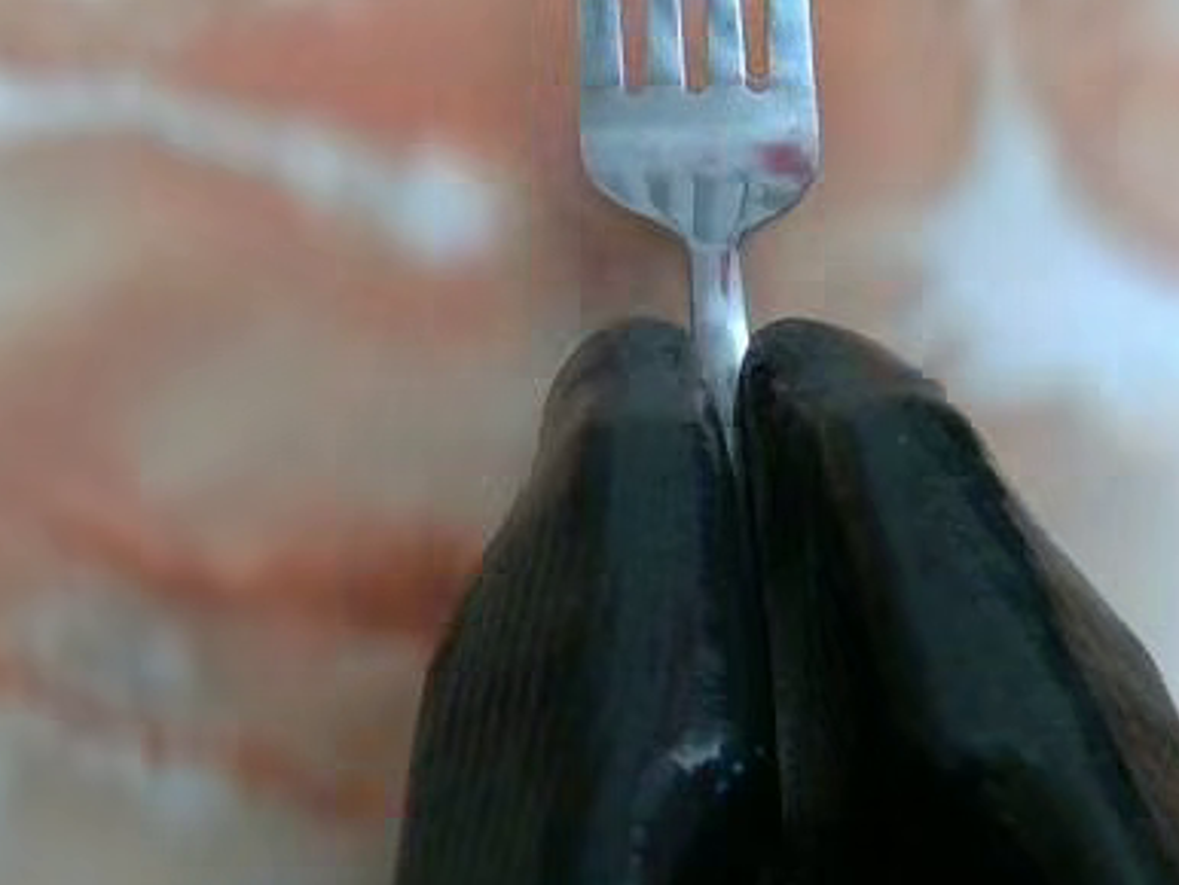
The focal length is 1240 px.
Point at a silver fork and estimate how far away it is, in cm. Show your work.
Pixel: (719, 160)
Endpoints: (582, 110), (813, 93)
Size in the image = √((813 − 582)² + (110 − 93)²) = 232 px
True size ≈ 2.5 cm
Distance = focal length × true size ÷ size in the image = 1240 × 2.5 ÷ 232 = 13.4 cm
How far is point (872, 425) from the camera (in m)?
0.078
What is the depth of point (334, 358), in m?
0.125
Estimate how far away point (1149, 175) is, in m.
0.132
